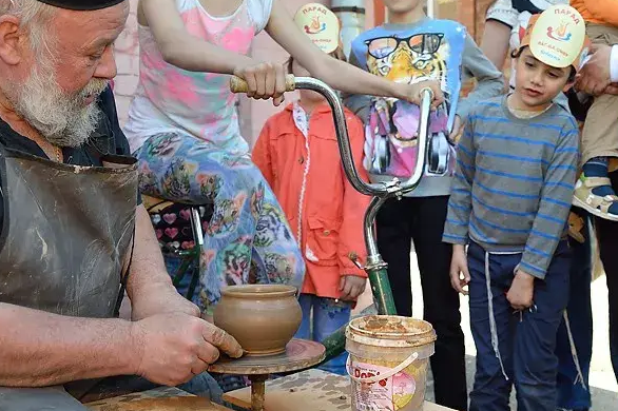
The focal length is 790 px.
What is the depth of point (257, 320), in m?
1.812
